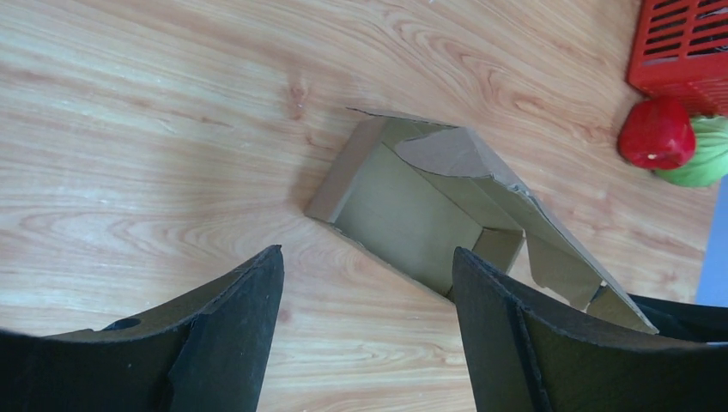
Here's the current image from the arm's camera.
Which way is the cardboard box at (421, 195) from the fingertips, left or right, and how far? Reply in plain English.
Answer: My estimate is 0.048 m to the right.
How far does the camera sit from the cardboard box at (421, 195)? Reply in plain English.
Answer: Estimated at 0.349 m.
